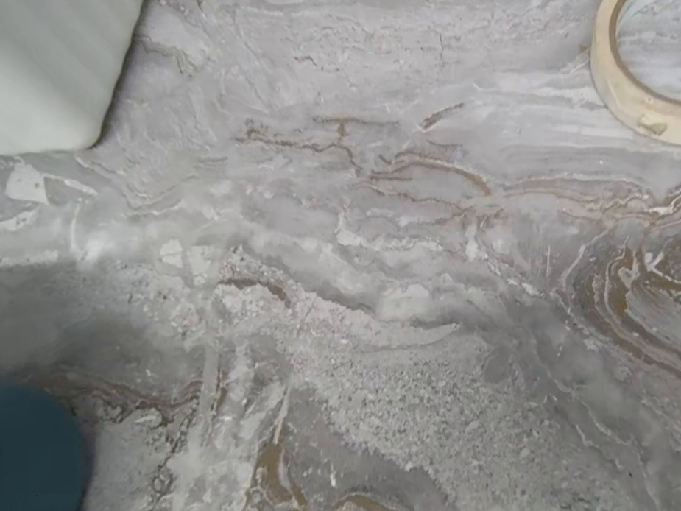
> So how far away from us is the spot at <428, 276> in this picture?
roughly 21.9 centimeters
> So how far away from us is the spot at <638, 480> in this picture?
roughly 15.4 centimeters
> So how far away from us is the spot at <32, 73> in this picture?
roughly 28.2 centimeters
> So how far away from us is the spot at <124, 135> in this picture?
roughly 32.1 centimeters
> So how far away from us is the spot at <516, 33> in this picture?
roughly 25.8 centimeters
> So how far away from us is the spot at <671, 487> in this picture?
roughly 15.0 centimeters
